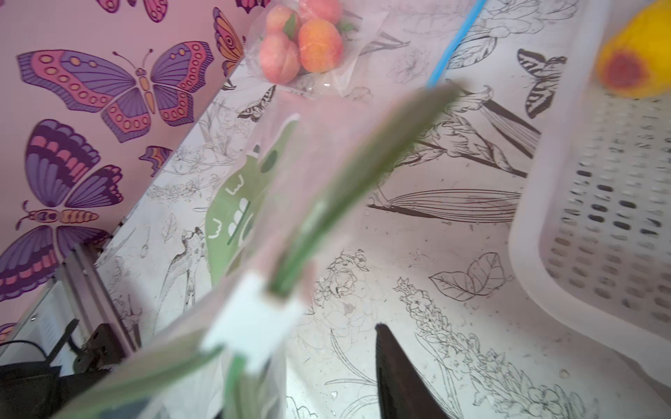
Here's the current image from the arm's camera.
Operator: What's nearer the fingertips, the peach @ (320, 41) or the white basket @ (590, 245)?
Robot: The white basket.
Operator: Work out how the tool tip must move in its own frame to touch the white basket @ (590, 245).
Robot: 22.2 cm to the right; 3.1 cm down; 10.6 cm forward.
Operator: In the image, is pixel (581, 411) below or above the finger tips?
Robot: Below.
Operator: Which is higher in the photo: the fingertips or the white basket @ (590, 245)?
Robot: The white basket @ (590, 245).
